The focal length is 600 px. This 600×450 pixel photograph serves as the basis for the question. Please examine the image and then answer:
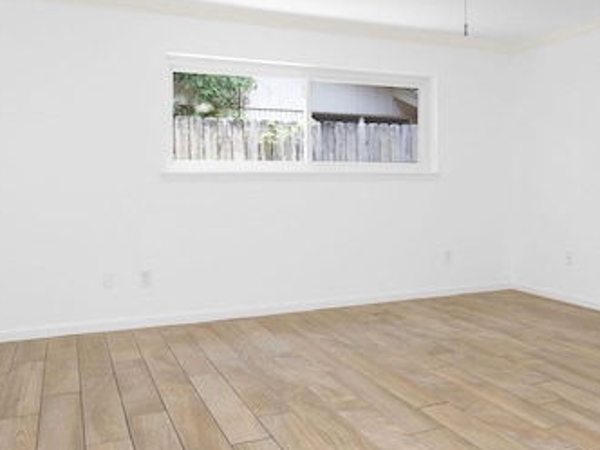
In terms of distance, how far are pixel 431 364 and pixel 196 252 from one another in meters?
2.03

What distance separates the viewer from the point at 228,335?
427cm

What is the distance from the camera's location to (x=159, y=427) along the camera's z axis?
2.73 metres

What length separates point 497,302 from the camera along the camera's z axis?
16.8 feet

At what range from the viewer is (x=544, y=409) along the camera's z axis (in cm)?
273

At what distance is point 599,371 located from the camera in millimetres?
3237

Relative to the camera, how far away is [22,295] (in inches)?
168

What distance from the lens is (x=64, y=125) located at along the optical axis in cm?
429

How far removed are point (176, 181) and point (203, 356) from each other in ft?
4.66

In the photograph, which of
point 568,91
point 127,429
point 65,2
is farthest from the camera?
point 568,91

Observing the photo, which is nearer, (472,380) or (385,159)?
(472,380)

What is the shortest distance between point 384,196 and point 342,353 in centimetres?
185

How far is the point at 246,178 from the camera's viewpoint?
15.7 feet

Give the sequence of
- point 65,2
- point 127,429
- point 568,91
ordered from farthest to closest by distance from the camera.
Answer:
1. point 568,91
2. point 65,2
3. point 127,429

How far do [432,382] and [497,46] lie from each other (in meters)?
3.65

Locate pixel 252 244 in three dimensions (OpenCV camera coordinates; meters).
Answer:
(-0.36, 0.15, 4.81)

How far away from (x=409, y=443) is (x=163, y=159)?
2880mm

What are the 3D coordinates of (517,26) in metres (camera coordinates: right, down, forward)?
(1.86, -1.70, 4.87)

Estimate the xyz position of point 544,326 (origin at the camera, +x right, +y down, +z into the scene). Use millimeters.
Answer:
(1798, 739, 4266)

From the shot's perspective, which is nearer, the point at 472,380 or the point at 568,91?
the point at 472,380

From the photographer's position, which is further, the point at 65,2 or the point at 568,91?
the point at 568,91

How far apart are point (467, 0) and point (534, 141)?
1782mm

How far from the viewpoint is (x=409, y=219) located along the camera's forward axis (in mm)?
5307
